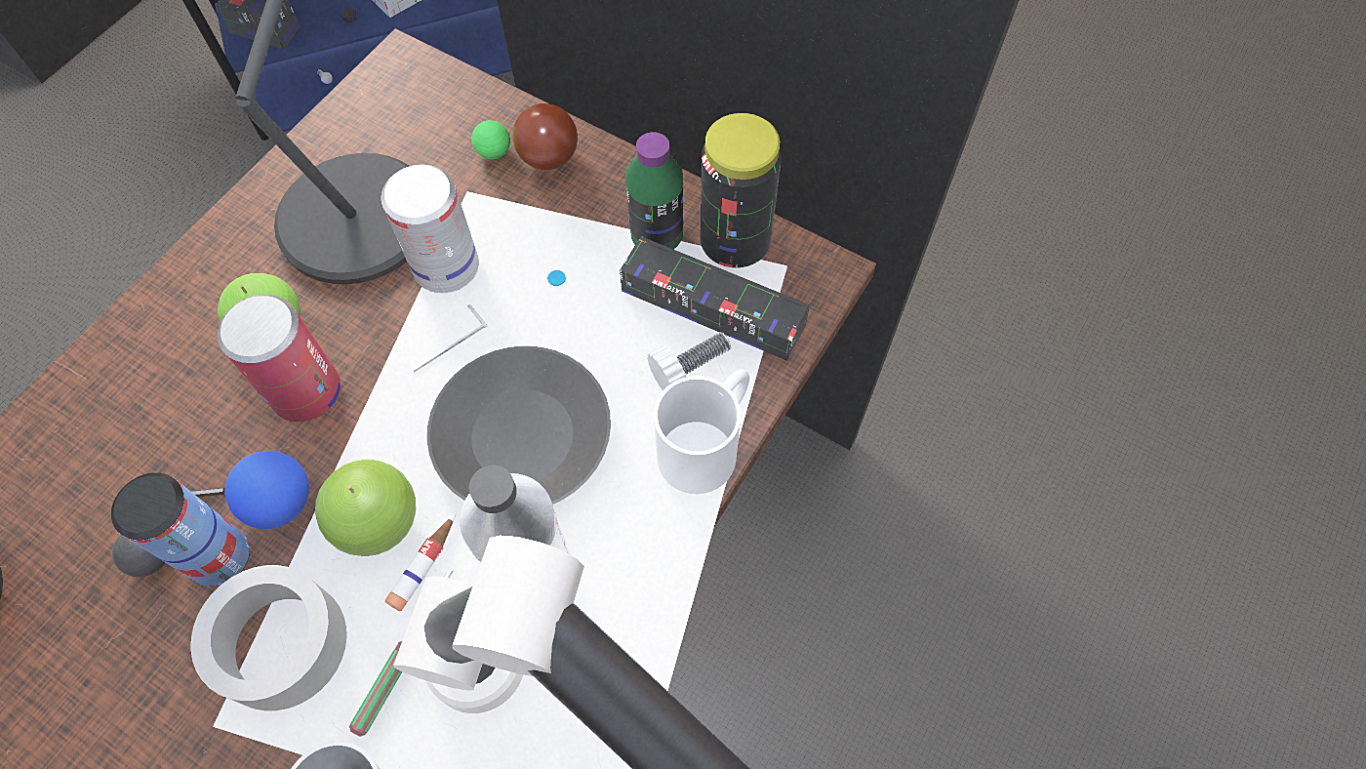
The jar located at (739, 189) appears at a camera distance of 87.4 cm.
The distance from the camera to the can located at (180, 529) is 74.7 cm.
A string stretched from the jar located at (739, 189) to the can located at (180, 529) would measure 52.7 cm.
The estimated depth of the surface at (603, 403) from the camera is 89.6 cm.
